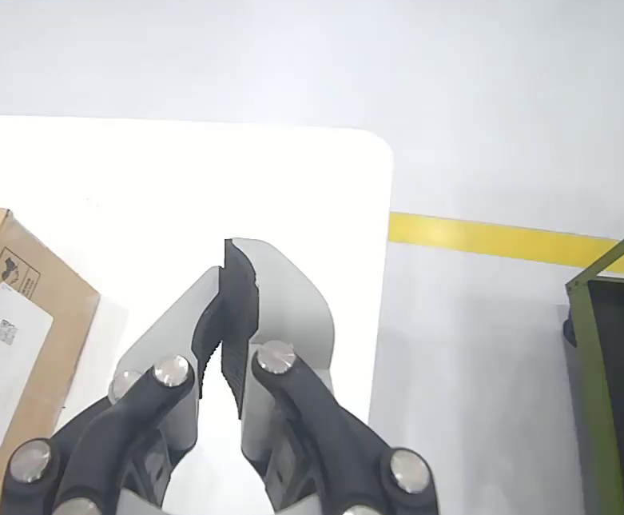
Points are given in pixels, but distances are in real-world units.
d(pixel <97, 313>, pixel <529, 144>):
138.1 centimeters
shallower of pixel <55, 452> and pixel <138, 196>:
pixel <55, 452>
range to pixel <9, 277>:
26.7 centimeters
viewer distance to pixel <97, 313>:
39.8 centimeters
